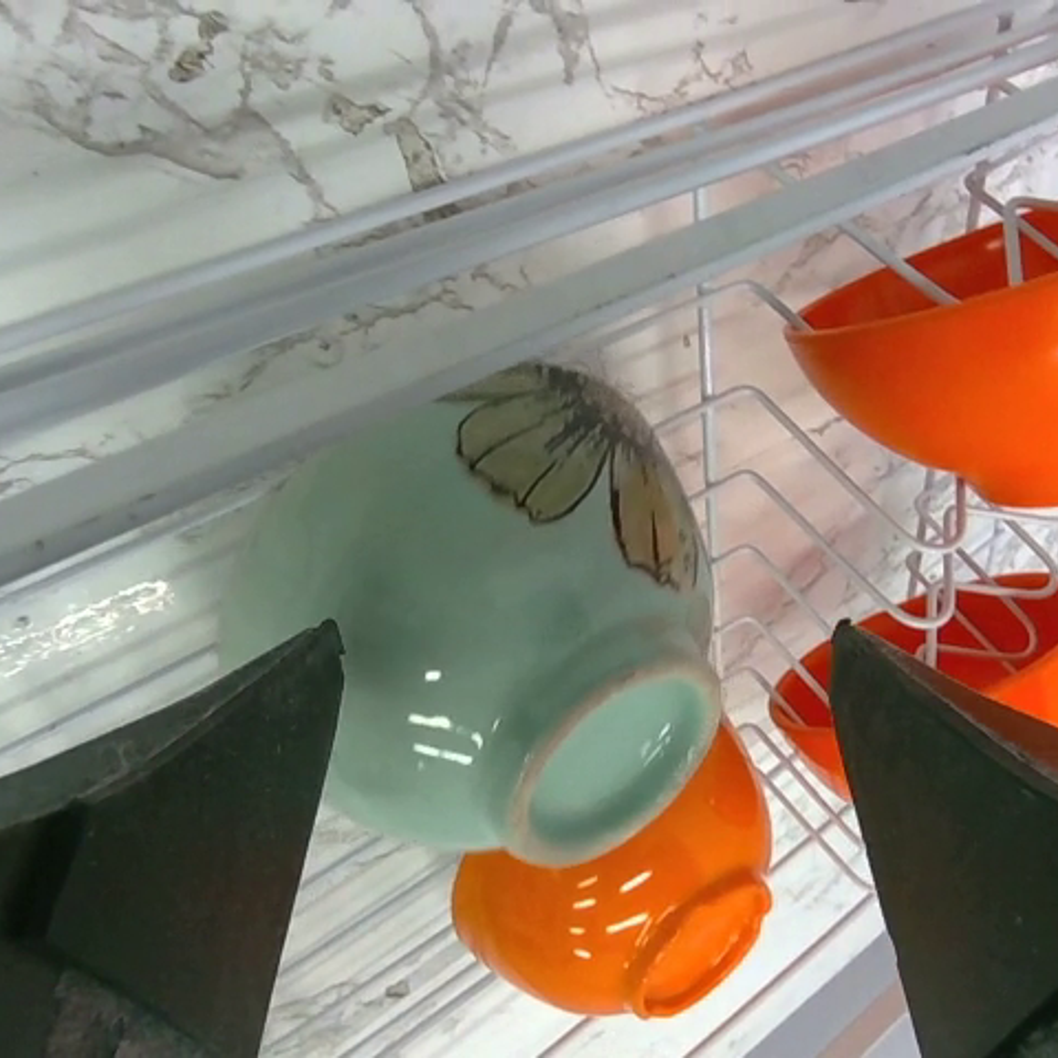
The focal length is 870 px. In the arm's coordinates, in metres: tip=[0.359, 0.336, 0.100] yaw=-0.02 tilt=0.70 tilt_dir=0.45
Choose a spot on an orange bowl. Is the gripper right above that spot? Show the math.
Orange bowl: at (638, 926)
Spot straight below the gripper: (566, 637)
Error right in the image ≈ 0.031 m
Error up in the image ≈ -0.129 m
Image right, in the arm's axes = (cos(yaw), sin(yaw)) = (cos(-0.02), sin(-0.02)) = (1.000, -0.020)
Image up, in the arm's axes = (-sin(yaw), cos(yaw)) = (0.020, 1.000)
Move = error right × image right + error up × image up = 0.031 × (1.000, -0.020) + (-0.129) × (0.020, 1.000) = (0.028, -0.130) m
Target = tip + move = (0.359, 0.336) + (0.028, -0.130) = (0.387, 0.206) m
Distance to move = √(0.028² + (-0.130)²) = 0.133 m
Lined up (within 0.02 m)? 0.133 ≥ 0.02, so no
